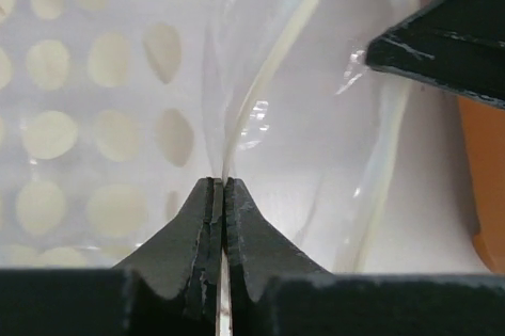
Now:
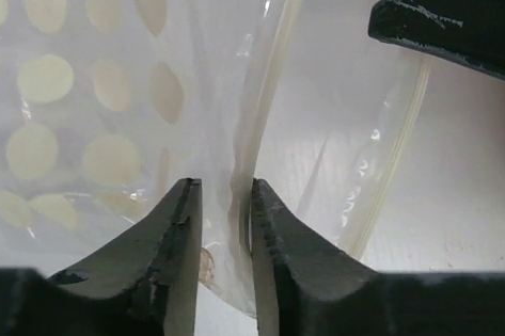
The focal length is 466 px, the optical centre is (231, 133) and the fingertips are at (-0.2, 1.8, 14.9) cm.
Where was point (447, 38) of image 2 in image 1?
[422, 67]
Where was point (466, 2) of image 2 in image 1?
[436, 42]
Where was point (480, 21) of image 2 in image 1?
[445, 56]
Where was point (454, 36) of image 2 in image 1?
[427, 66]
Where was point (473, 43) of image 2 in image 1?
[440, 71]
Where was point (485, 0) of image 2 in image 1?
[449, 41]
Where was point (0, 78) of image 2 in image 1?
[7, 137]
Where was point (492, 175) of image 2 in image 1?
[434, 217]
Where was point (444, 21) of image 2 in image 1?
[421, 55]
